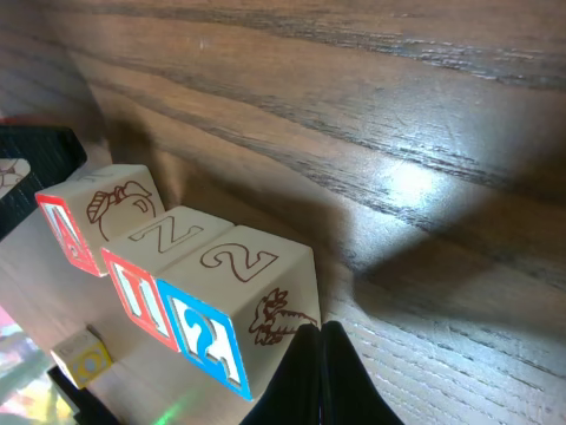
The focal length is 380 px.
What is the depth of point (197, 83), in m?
0.10
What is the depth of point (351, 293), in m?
0.10
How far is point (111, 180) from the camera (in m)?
0.13
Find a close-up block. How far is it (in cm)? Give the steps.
Location: (165, 240)
Edges: (131, 319), (180, 207)
Apparent span = √((180 − 131)² + (319 − 207)²) = 122 px
Actual span ≈ 3.9 cm
Depth = focal length × actual span ÷ apparent span = 380 × 3.9 ÷ 122 = 12.1 cm
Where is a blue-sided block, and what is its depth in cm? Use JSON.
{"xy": [202, 325], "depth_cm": 9.2}
